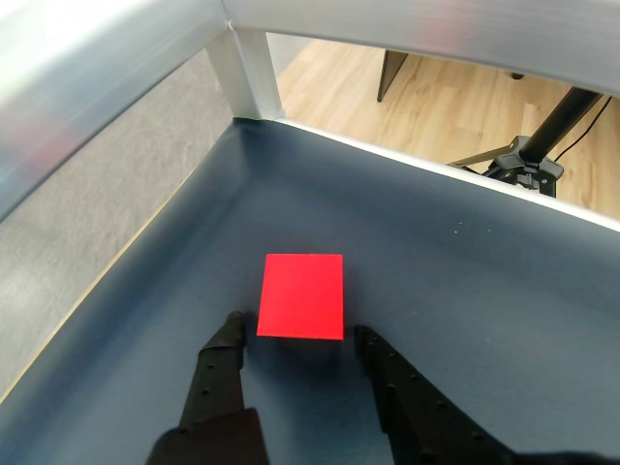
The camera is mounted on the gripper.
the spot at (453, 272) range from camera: 5.7 inches.
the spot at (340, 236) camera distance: 6.3 inches.
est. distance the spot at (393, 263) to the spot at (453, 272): 1.4 inches.
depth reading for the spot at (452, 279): 5.6 inches.
